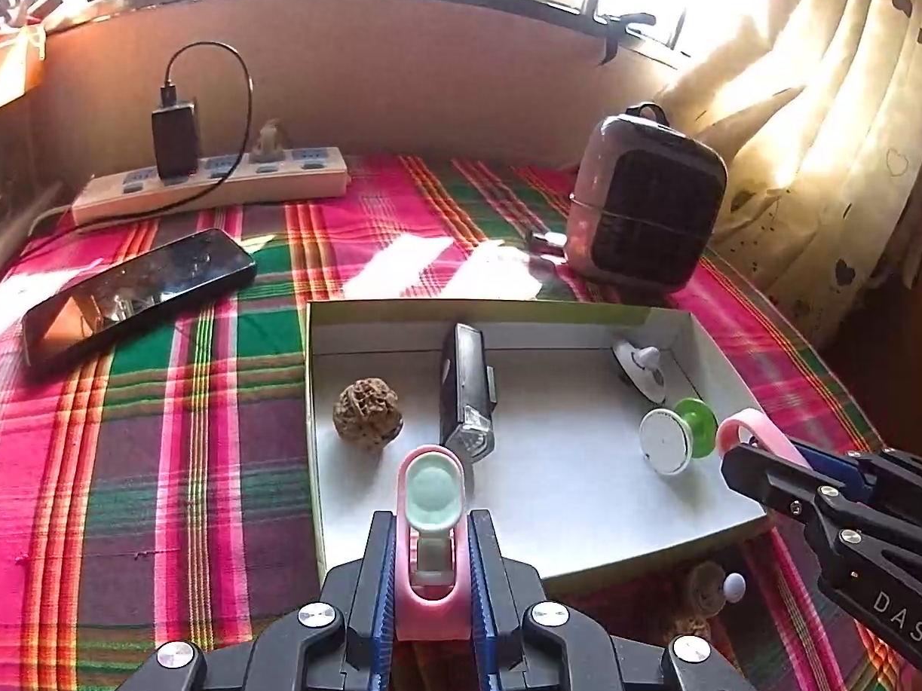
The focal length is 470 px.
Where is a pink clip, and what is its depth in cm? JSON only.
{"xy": [435, 610], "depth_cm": 9.6}
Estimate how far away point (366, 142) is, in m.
0.46
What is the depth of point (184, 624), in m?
0.14
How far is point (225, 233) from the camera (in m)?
0.29
